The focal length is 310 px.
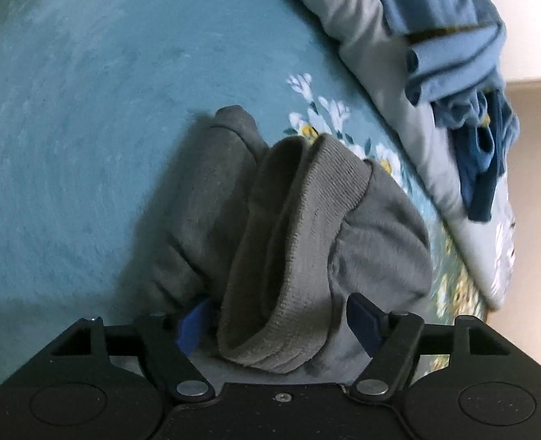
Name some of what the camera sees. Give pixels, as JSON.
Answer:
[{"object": "grey garment", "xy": [291, 230]}]

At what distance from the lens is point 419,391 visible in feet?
0.175

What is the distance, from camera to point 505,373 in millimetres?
51

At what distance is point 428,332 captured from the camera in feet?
0.277

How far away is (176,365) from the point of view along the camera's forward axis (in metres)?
0.068

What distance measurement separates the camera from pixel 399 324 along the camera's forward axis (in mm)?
89

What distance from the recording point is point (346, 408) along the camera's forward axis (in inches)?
2.08

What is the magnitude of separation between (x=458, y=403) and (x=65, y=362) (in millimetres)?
93

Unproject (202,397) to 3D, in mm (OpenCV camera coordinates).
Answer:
(-15, 38, 56)

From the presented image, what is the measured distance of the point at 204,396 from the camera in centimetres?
5.6

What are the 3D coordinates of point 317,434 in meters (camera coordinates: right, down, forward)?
(0.008, 0.040, 0.046)

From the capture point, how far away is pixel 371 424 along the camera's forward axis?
0.155ft

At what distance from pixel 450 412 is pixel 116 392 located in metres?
0.071
